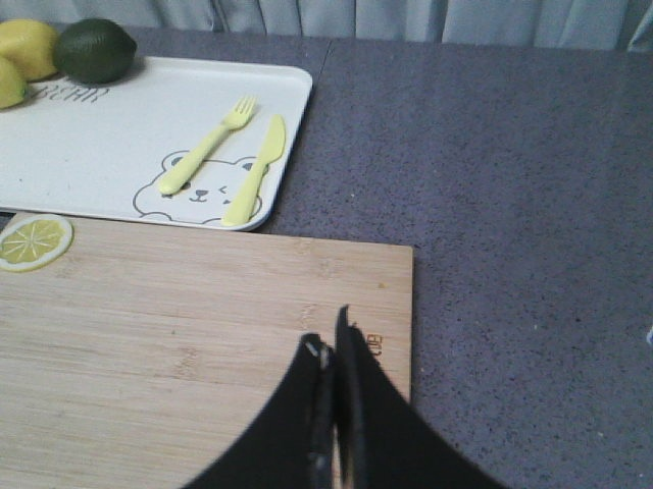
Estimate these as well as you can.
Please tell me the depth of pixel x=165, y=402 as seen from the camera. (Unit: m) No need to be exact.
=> About 0.31 meters
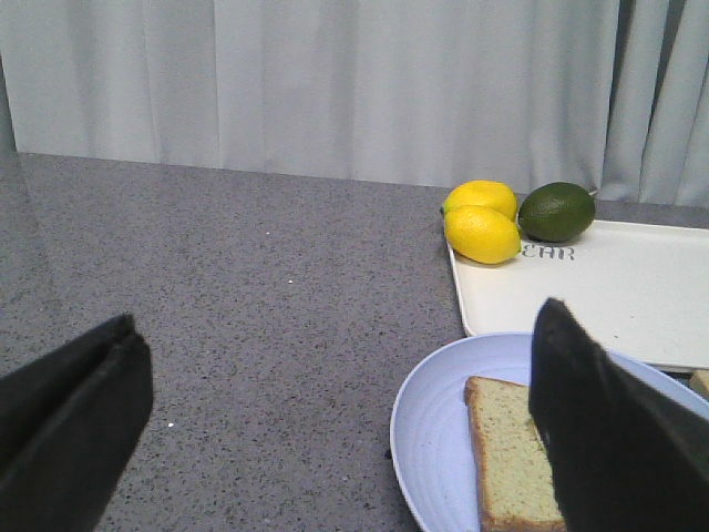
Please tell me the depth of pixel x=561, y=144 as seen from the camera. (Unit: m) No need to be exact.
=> About 0.72 meters
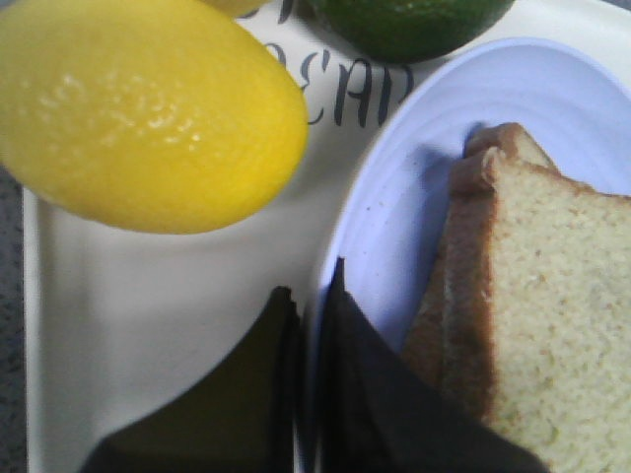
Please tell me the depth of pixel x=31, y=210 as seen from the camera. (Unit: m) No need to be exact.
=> About 0.12 meters
